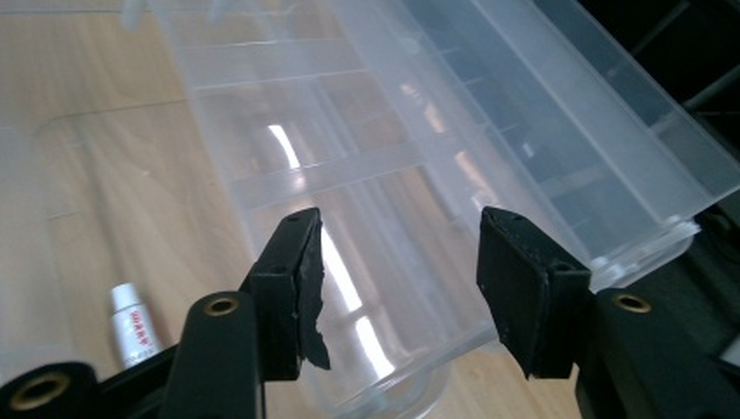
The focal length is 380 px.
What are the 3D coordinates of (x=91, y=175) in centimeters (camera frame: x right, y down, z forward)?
(-21.6, -2.7, 29.3)

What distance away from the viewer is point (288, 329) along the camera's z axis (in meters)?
0.069

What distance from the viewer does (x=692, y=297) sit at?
1.362 m

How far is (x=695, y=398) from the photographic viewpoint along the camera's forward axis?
4.8cm

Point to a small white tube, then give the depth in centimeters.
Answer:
(135,323), 23.2 centimeters

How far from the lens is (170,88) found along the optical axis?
14.04 inches

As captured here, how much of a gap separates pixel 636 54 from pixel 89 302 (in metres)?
2.090

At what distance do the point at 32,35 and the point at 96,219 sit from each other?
0.205 m

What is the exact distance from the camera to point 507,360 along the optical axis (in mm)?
319

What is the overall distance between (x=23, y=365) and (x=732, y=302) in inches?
77.27

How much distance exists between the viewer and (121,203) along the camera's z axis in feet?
0.946

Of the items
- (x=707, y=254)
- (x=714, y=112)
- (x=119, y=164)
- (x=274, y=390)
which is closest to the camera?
(x=274, y=390)

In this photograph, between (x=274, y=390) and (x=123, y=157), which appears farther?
(x=123, y=157)

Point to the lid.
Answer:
(454,157)

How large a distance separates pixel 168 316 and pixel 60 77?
0.789 ft

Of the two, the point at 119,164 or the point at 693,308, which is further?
the point at 693,308

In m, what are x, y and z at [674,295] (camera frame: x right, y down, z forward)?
(1.089, 0.307, 1.342)

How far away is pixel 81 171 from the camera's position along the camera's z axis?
0.956 ft

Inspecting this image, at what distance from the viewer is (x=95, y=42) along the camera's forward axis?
357 mm
